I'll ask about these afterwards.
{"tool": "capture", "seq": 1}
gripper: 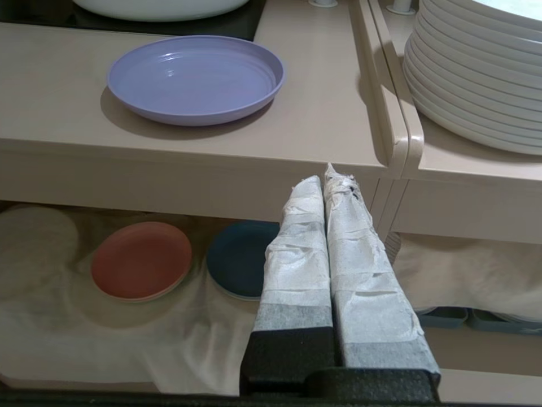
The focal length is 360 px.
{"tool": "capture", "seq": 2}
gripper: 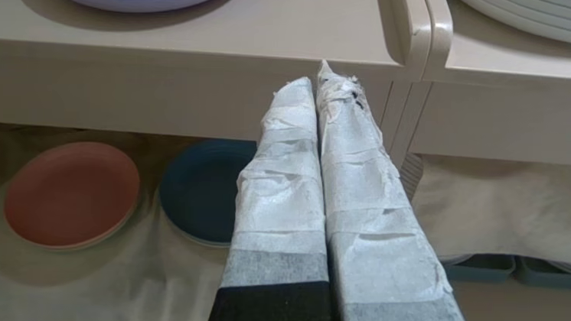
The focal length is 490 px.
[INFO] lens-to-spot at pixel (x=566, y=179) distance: 598 mm
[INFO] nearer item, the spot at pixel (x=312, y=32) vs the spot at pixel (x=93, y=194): the spot at pixel (x=312, y=32)
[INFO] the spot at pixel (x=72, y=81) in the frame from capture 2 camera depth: 358 mm
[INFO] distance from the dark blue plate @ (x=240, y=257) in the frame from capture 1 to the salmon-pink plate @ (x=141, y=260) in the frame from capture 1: 202 mm
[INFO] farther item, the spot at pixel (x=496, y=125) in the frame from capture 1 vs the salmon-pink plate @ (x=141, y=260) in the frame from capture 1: the salmon-pink plate @ (x=141, y=260) in the frame from capture 1
